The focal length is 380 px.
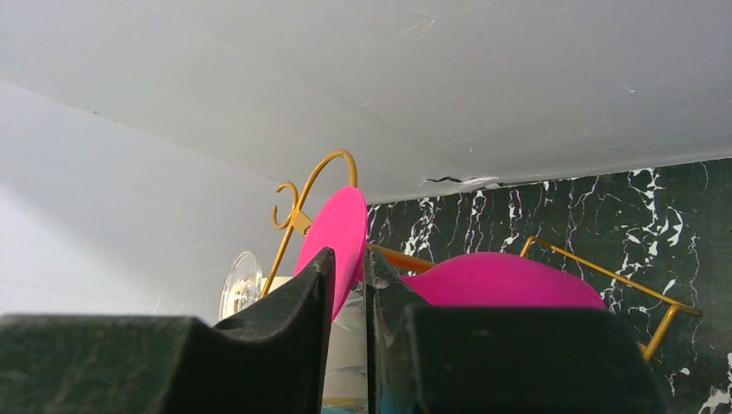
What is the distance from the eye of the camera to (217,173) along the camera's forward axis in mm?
749

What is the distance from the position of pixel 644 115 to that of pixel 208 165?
69.4 cm

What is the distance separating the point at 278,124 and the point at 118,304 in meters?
0.420

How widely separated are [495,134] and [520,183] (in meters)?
0.119

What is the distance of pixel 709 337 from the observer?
31.4cm

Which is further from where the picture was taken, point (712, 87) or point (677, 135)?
point (677, 135)

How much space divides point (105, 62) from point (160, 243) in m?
0.325

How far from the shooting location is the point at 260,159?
0.706 meters

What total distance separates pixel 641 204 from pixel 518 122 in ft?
0.502

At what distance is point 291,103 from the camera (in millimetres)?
478

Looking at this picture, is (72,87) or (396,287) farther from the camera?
(72,87)

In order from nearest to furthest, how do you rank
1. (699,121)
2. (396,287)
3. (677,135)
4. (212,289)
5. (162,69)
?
(396,287)
(699,121)
(677,135)
(162,69)
(212,289)

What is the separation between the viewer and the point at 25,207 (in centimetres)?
57.5

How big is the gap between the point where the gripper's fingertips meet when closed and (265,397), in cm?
9.4

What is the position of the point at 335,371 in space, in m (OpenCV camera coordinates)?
(-0.031, 0.157, 0.365)

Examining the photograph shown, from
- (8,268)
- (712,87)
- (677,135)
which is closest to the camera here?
(712,87)

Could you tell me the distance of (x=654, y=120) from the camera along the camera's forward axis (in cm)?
33.1

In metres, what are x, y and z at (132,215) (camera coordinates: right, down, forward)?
(-0.414, 0.008, 0.657)

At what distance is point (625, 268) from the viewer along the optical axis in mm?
379

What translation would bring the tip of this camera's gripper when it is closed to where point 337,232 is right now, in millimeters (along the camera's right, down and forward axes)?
(-5, -8, 20)

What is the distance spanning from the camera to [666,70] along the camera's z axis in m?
0.277

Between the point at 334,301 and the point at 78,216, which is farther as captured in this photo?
the point at 78,216

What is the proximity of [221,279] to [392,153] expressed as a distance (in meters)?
0.432

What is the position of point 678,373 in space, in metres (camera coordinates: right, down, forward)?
(0.272, 0.142, 0.323)

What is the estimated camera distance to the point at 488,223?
21.14 inches

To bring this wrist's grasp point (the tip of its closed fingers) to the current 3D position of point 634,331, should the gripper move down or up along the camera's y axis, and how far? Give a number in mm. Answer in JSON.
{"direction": "down", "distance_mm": 99}

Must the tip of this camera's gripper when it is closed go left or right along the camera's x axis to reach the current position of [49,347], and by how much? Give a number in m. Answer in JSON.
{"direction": "left", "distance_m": 0.019}
